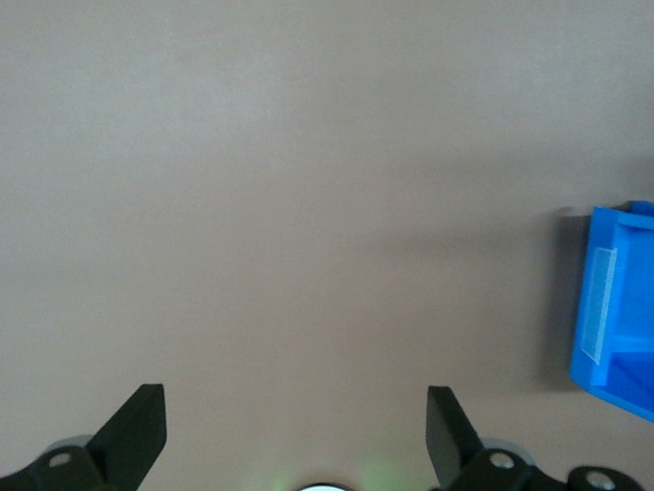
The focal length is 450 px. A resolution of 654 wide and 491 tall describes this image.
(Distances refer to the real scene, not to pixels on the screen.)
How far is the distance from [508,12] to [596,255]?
1.048ft

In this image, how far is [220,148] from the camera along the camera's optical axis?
0.590 meters

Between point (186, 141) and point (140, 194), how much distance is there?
10.0 centimetres

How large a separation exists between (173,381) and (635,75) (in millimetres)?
756

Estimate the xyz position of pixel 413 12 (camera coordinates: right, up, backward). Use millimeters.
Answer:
(105, 283, -536)

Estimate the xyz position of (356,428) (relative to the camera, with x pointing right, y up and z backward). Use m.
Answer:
(0.045, -0.283, -0.686)

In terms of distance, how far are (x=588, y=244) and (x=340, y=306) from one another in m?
0.347

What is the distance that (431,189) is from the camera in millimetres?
590

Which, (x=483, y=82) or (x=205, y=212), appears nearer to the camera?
(x=483, y=82)

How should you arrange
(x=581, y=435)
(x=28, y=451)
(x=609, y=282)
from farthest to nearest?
(x=28, y=451), (x=581, y=435), (x=609, y=282)

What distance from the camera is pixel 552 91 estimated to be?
55.1 centimetres

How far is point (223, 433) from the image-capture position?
2.300ft

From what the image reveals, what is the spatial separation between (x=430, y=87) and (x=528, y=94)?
12.2 cm

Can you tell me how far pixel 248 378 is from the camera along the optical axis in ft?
2.210

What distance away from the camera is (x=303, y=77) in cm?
56.2

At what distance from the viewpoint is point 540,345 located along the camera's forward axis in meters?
0.637

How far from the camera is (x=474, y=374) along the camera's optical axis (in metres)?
0.654

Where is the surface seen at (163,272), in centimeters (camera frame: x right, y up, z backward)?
(-23.6, -3.9, -63.8)

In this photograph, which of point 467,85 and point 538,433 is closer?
point 467,85

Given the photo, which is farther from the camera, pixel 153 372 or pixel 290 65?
pixel 153 372

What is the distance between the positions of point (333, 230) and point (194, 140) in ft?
0.722

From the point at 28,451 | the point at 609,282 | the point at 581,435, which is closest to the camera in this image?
the point at 609,282

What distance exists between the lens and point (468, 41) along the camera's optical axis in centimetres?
54.2
